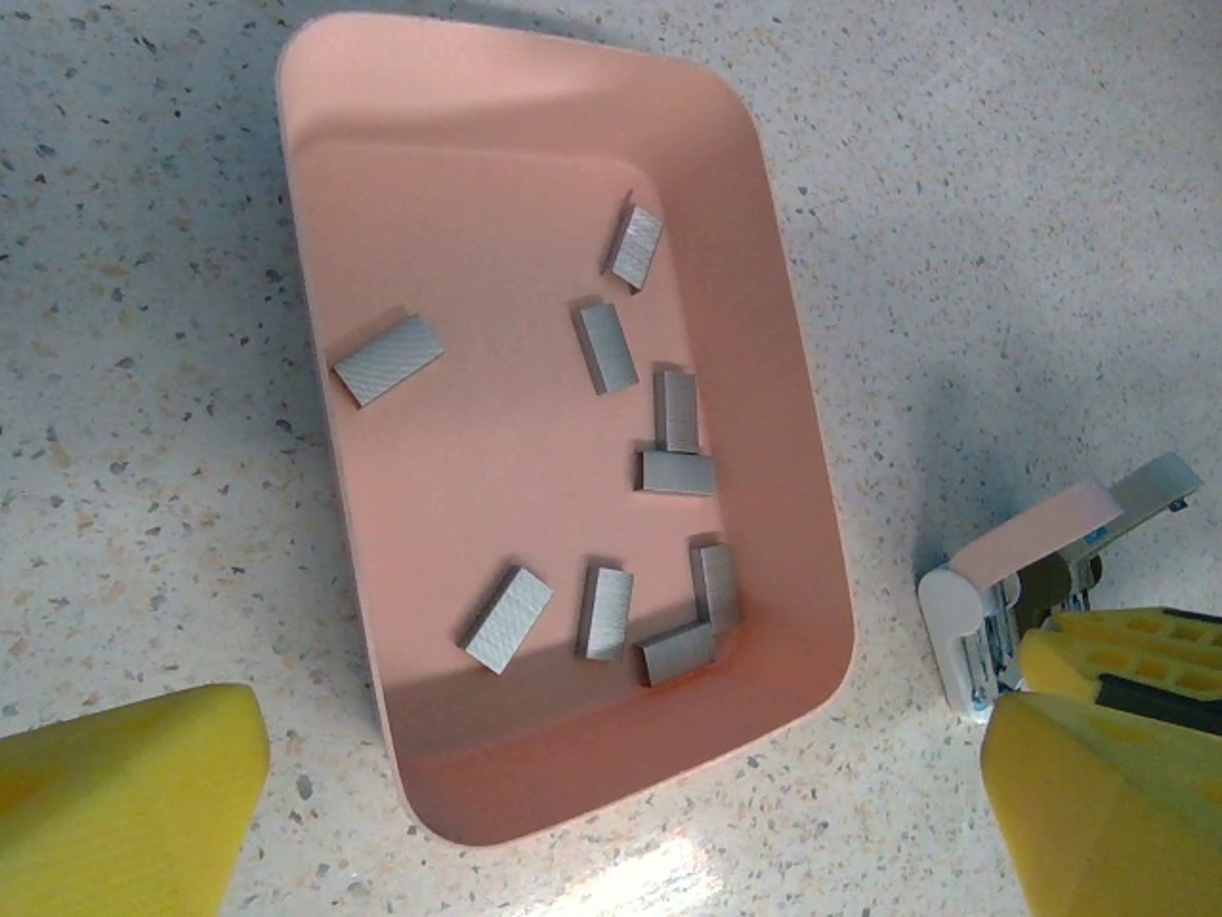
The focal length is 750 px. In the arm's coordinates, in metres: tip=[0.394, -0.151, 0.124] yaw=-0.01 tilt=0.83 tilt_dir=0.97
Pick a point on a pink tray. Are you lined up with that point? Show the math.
Pink tray: pixel (793, 409)
Where the gripper would land if lowered vertically: (396, 661)
Gap right in the picture ≈ 0.099 m
Gap up in the picture ≈ 0.070 m
Picture right, in the arm's axes = (cos(yaw), sin(yaw)) = (cos(-0.01), sin(-0.01)) = (1.000, -0.010)
Picture up, in the arm's axes = (-sin(yaw), cos(yaw)) = (0.010, 1.000)
Move = gap right × picture right + gap up × picture up = 0.099 × (1.000, -0.010) + 0.070 × (0.010, 1.000) = (0.100, 0.069) m
Goal = tip + move = (0.394, -0.151) + (0.100, 0.069) = (0.494, -0.082) m
Length of the move = √(0.100² + 0.069²) = 0.121 m
Lined up (within 0.02 m)? 0.121 ≥ 0.02, so no
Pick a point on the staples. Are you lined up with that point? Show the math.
Staples: pixel (606, 348)
Where the gripper would land if lowered vertically: (396, 661)
Gap right in the picture ≈ 0.055 m
Gap up in the picture ≈ 0.090 m
Picture right, in the arm's axes = (cos(yaw), sin(yaw)) = (cos(-0.01), sin(-0.01)) = (1.000, -0.010)
Picture up, in the arm's axes = (-sin(yaw), cos(yaw)) = (0.010, 1.000)
Move = gap right × picture right + gap up × picture up = 0.055 × (1.000, -0.010) + 0.090 × (0.010, 1.000) = (0.056, 0.089) m
Goal = tip + move = (0.394, -0.151) + (0.056, 0.089) = (0.450, -0.062) m
Length of the move = √(0.056² + 0.089²) = 0.105 m
Lined up (within 0.02 m)? 0.105 ≥ 0.02, so no
